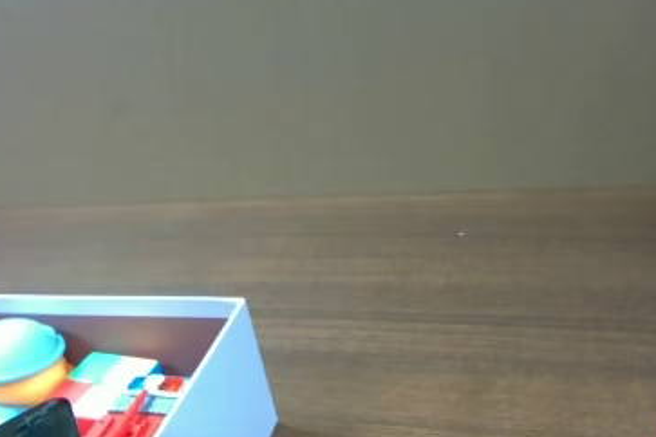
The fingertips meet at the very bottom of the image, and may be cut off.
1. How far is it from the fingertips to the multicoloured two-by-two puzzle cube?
23.3 centimeters away.
